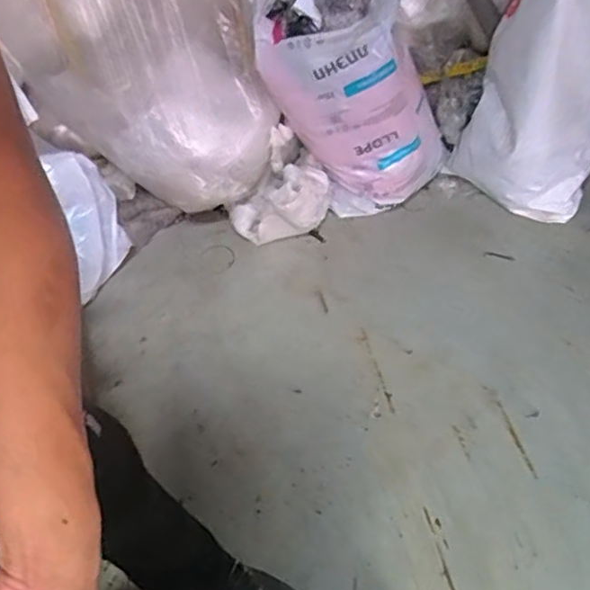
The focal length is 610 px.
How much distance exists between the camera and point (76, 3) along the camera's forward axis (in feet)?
4.363

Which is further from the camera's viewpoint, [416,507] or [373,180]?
[373,180]

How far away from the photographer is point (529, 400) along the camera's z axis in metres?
1.378

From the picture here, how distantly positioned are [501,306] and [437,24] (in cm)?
87.3

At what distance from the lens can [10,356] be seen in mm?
367

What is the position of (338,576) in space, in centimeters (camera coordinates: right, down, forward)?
(8.7, 56.1, 119.4)

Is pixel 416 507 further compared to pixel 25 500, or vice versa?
pixel 416 507

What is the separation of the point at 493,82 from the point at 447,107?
0.158 m

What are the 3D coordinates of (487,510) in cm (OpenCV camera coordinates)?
(39.7, 44.4, 123.2)

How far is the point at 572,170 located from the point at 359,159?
1.961ft

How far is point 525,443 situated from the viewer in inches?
51.60

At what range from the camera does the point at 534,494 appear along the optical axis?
124.5cm

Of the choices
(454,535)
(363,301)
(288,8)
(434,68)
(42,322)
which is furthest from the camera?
(434,68)

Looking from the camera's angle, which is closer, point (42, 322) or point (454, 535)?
point (42, 322)

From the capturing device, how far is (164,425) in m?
1.426

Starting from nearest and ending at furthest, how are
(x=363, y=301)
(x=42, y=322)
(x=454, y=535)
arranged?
1. (x=42, y=322)
2. (x=454, y=535)
3. (x=363, y=301)

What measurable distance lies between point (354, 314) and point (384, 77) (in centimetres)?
58.3

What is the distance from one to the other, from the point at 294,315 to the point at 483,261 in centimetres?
53.5

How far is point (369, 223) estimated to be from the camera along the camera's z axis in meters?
1.763

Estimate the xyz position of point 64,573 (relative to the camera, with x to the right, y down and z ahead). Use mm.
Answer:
(-147, 178, 388)

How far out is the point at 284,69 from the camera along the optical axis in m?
1.450

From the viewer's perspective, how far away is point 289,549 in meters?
1.231

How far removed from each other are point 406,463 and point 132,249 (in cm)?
97.9
